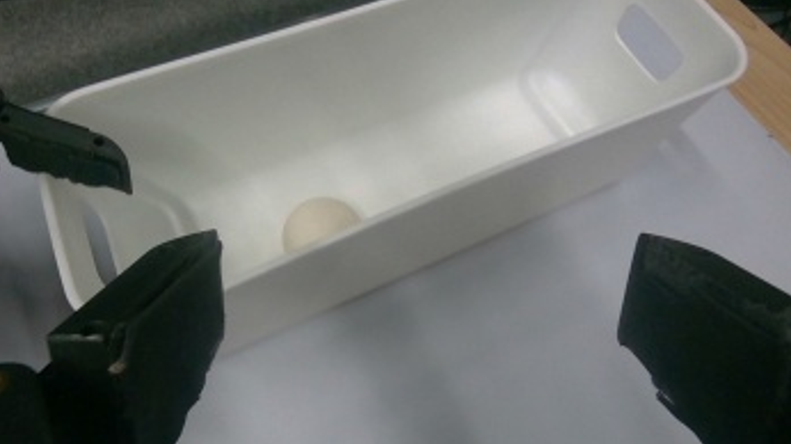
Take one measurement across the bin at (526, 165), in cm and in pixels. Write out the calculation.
Physical size ≈ 27.5 cm
Edges: (56, 250), (741, 43)
Apparent size = √((741 − 56)² + (250 − 43)²) = 716 px
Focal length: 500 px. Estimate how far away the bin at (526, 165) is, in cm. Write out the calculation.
Distance from the camera = focal length × physical size / apparent size = 500 × 27.5 / 716 = 19.2 cm
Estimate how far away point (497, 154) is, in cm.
29.2
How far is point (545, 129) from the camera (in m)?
0.30
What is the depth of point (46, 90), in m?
1.13
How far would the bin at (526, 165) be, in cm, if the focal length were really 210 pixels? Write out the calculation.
Distance from the camera = focal length × physical size / apparent size = 210 × 27.5 / 716 = 8.1 cm
